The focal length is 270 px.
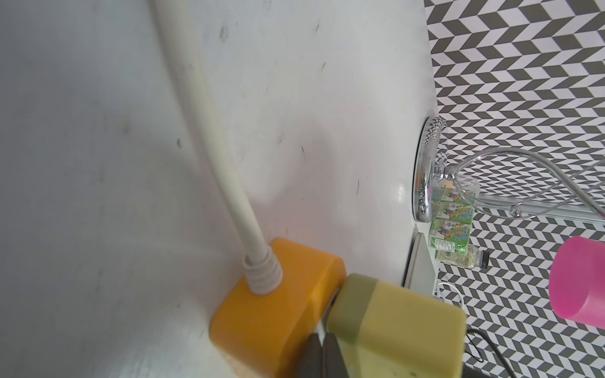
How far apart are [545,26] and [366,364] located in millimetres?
403

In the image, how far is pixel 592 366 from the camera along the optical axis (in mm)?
640

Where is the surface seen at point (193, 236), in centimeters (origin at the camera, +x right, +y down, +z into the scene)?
(-3.5, 1.5, 8.6)

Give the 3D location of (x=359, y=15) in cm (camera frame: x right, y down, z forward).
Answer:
(3.9, -10.9, 17.7)

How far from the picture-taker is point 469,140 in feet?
1.79

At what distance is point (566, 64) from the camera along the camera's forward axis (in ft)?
1.10

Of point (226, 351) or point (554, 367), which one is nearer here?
point (226, 351)

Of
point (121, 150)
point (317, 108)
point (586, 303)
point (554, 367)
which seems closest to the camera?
point (121, 150)

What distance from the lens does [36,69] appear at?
0.173 ft

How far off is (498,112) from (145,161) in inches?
21.35

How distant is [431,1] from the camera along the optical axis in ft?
1.02

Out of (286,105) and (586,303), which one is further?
(586,303)

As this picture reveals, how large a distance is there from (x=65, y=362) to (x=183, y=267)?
0.104 ft

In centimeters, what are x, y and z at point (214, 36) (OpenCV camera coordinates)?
(-2.8, -4.6, 8.5)

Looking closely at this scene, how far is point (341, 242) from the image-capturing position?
19.1cm

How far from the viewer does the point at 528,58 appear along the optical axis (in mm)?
344

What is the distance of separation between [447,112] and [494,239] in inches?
21.22

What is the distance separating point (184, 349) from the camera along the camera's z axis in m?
0.09

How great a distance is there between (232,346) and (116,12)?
94 mm

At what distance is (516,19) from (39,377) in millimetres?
450

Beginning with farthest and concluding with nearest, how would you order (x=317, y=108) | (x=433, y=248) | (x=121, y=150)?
(x=433, y=248) → (x=317, y=108) → (x=121, y=150)

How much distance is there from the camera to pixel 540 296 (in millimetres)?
721

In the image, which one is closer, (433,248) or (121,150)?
(121,150)
